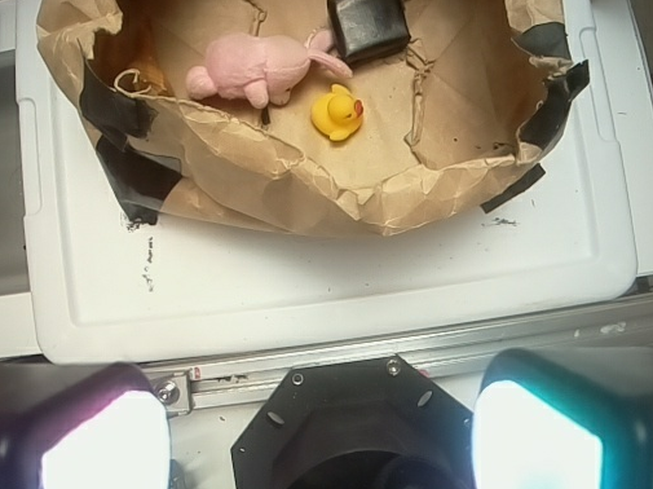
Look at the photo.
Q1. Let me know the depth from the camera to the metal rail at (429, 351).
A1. 293 millimetres

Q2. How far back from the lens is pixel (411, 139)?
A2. 298 millimetres

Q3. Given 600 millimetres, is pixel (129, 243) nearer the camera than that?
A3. yes

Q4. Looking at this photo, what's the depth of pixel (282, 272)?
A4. 291 millimetres

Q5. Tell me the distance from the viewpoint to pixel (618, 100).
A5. 306 millimetres

